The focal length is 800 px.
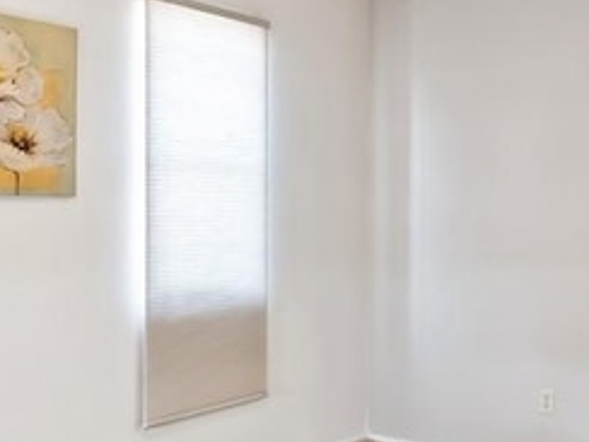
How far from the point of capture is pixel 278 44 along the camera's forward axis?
3.85 m

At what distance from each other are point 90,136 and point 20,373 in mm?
872

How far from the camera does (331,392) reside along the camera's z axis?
4.15 metres

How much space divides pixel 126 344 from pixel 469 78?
2.01 metres

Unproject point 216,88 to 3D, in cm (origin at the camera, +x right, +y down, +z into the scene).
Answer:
(-32, -58, 356)

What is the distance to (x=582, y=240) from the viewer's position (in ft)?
11.5

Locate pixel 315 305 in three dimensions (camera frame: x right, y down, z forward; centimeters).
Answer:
(12, 42, 405)

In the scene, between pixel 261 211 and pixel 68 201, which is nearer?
pixel 68 201

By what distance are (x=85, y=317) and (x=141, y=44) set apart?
3.53 ft

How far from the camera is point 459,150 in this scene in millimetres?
3927

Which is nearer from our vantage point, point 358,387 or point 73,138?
point 73,138

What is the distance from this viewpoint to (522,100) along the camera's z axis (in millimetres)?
3676

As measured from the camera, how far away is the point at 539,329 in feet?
12.0

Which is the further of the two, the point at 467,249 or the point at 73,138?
the point at 467,249

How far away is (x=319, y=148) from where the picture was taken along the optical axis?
407cm

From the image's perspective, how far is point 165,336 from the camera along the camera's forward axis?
3.37m

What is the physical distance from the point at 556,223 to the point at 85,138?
205 cm

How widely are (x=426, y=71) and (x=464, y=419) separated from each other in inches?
70.1

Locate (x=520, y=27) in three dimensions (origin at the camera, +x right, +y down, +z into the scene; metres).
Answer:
(1.08, -0.93, 3.67)

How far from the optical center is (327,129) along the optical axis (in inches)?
162

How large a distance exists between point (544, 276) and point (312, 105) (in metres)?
1.43
